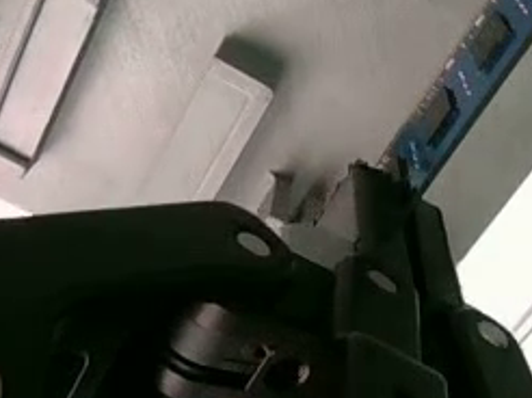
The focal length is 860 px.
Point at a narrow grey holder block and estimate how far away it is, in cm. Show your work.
Location: (40, 59)
Endpoints: (7, 42), (77, 70)
Size in the image = sqrt((77 - 7)**2 + (70 - 42)**2) = 75 px
Physical size ~ 1.8 cm
Distance from the camera = focal length * physical size / size in the image = 860 * 1.8 / 75 = 20.6 cm
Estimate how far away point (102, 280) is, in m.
0.096
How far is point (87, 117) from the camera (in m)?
0.233
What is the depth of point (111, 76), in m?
0.227
